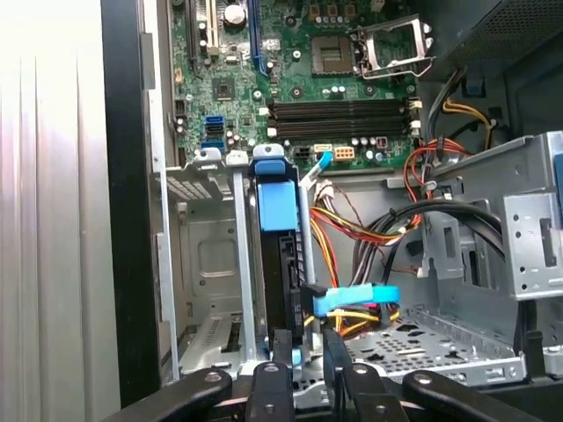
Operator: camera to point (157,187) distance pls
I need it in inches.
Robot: Looks like 7.2 inches.
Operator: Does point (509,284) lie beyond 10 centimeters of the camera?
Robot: Yes
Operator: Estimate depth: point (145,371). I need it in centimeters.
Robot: Its depth is about 16.7 centimeters.
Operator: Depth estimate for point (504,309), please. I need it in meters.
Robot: The camera is 0.258 meters from point (504,309).
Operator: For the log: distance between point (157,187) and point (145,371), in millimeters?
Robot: My estimate is 91 millimeters.
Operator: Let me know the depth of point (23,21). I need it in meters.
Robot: Roughly 0.347 meters.
